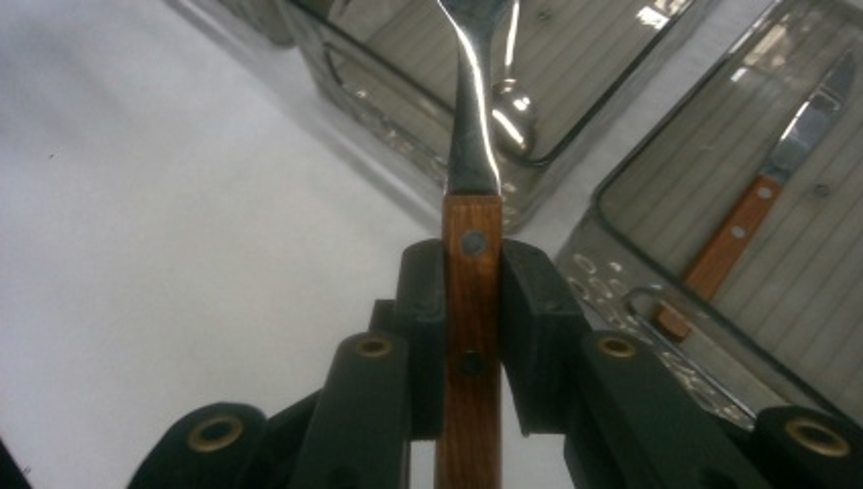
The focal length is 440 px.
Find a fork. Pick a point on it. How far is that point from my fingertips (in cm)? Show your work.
Where the fingertips would meet: pixel (465, 278), depth ≈ 11.2 cm
Fork: pixel (471, 296), depth ≈ 8.6 cm
Ahead = object depth - fingertip depth = 8.6 - 11.2 = -2.6 cm
Right of the fingertips ≈ -0.1 cm
Down from the fingertips ≈ 0.2 cm
Distance = √(ahead² + right² + down²) = √((-2.6)² + (-0.1)² + 0.2²) = 2.6 cm
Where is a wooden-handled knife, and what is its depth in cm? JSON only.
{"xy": [764, 204], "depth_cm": 21.6}
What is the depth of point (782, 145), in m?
0.236
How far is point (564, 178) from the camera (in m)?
0.234
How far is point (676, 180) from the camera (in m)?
0.233
